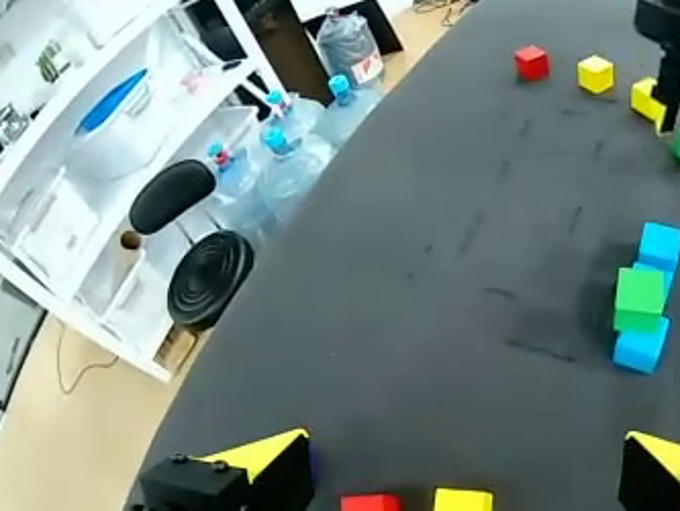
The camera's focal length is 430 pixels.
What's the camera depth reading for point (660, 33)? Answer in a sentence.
It's 0.20 m away.
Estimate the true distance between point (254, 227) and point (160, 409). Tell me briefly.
Roughly 0.81 m.
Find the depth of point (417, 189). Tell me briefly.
0.43 m, roughly.
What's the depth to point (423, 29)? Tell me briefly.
Approximately 2.31 m.
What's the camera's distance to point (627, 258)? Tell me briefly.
0.28 m or so.
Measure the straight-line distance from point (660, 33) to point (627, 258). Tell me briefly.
Somewhere around 0.18 m.
